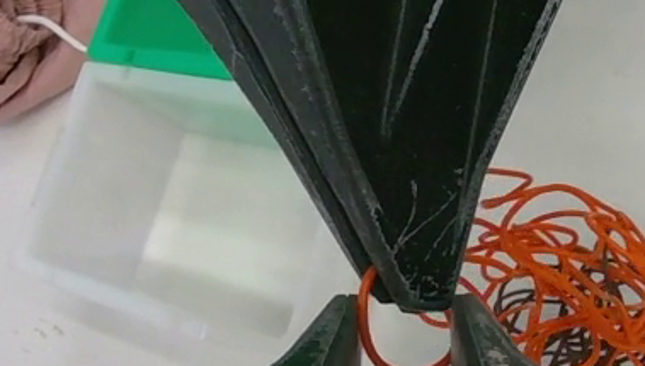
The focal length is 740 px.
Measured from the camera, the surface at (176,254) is 45 cm away.
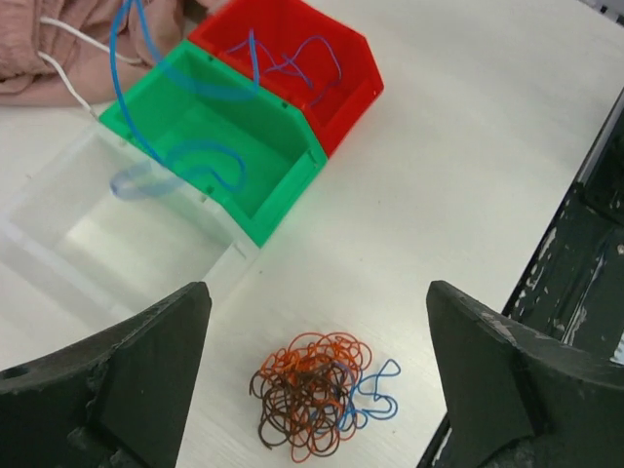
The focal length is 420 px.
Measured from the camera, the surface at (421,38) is 55 cm away.
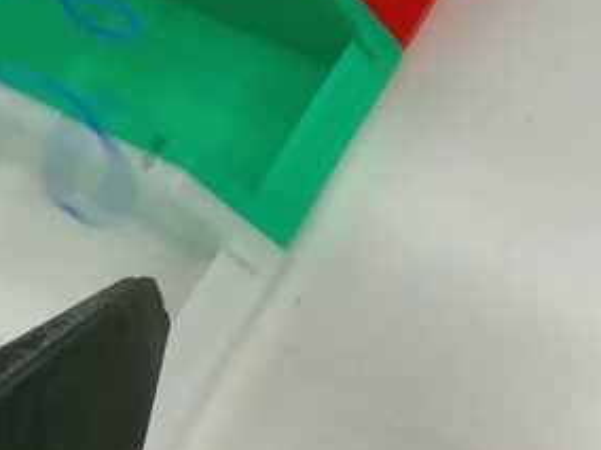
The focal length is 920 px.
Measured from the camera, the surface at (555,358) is 42 cm away.
